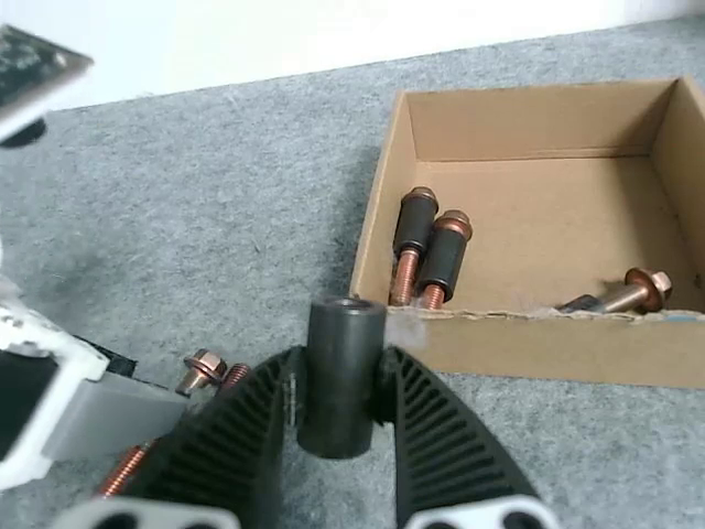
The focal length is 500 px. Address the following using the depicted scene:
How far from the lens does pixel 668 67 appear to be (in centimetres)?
35.8

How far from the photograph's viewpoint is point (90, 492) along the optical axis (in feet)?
0.654

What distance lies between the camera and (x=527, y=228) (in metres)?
0.264

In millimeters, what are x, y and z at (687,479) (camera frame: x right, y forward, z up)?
(112, 172, -75)

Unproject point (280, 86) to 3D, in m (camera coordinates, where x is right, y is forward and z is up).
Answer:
(-0.071, 0.418, 0.150)

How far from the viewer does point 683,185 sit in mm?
247

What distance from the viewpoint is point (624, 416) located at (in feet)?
0.626

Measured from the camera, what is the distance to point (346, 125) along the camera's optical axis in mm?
363

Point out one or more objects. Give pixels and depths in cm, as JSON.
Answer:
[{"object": "cardboard box", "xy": [528, 347], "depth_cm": 18.8}, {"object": "black sleeve", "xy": [343, 331], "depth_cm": 11.8}]

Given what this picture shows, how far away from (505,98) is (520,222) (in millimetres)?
69

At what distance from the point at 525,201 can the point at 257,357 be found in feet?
0.551

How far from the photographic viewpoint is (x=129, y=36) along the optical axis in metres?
0.407

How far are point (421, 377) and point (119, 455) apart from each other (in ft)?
0.526

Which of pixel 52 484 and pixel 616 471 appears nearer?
pixel 616 471

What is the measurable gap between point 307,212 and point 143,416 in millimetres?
160

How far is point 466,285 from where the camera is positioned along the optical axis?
0.243 m

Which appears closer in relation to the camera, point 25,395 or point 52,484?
point 25,395
